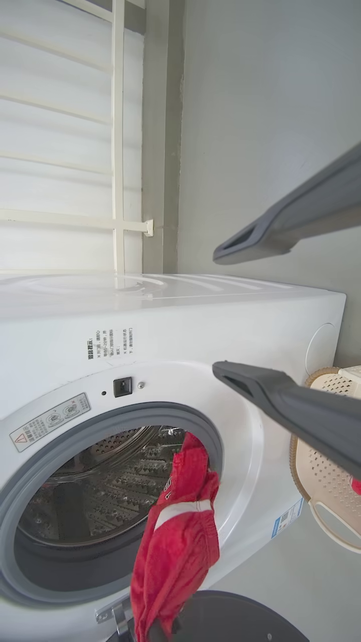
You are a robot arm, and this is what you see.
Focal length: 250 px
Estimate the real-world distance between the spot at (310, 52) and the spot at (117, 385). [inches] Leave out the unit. 28.5
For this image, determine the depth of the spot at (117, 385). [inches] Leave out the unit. 11.0
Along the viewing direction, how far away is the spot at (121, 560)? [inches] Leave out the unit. 15.1
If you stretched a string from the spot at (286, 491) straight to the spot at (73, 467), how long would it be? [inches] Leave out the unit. 19.0
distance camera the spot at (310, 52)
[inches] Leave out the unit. 18.1
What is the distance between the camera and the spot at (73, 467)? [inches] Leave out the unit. 22.7
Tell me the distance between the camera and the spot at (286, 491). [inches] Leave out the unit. 20.2
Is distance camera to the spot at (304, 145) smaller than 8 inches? No.
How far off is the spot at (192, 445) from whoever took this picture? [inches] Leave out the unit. 14.2
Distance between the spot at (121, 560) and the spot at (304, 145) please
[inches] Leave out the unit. 33.4
